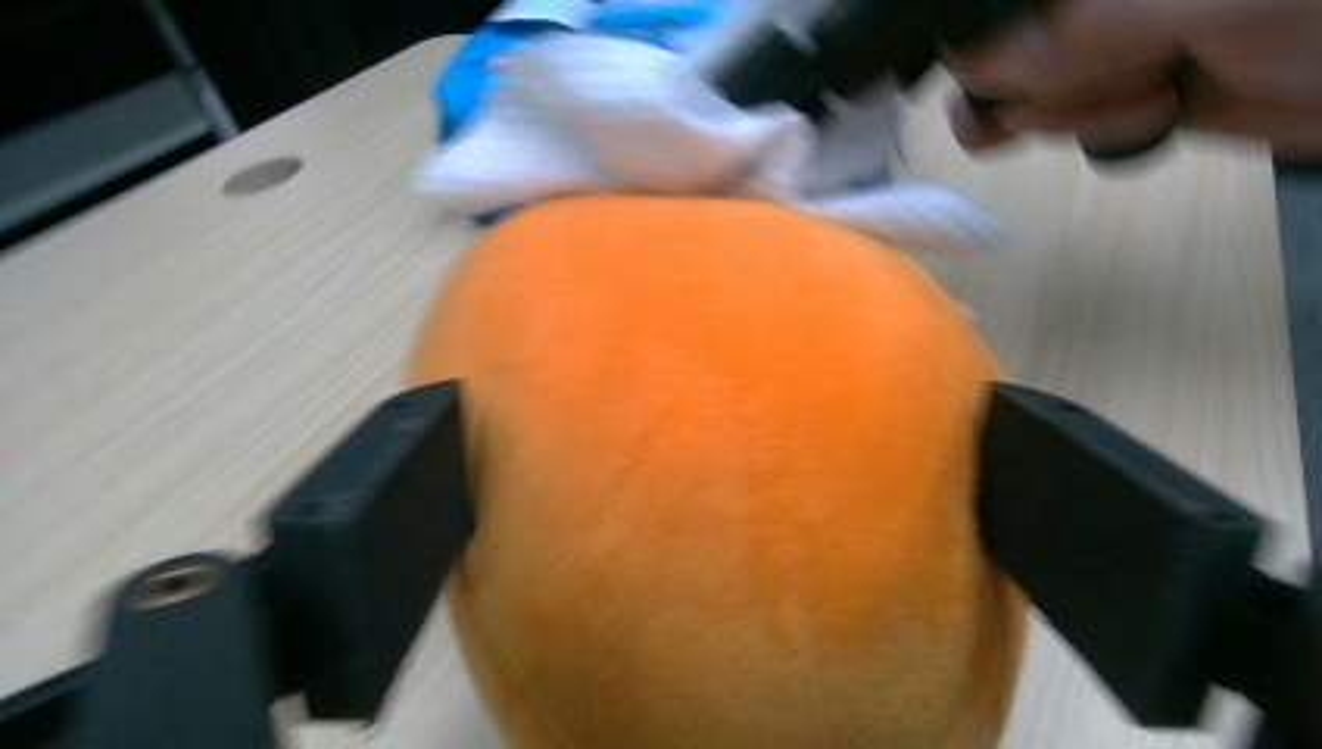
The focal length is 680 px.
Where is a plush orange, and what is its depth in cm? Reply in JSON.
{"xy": [728, 585], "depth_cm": 7.8}
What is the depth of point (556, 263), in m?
0.12
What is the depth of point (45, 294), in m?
0.35
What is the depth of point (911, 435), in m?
0.09
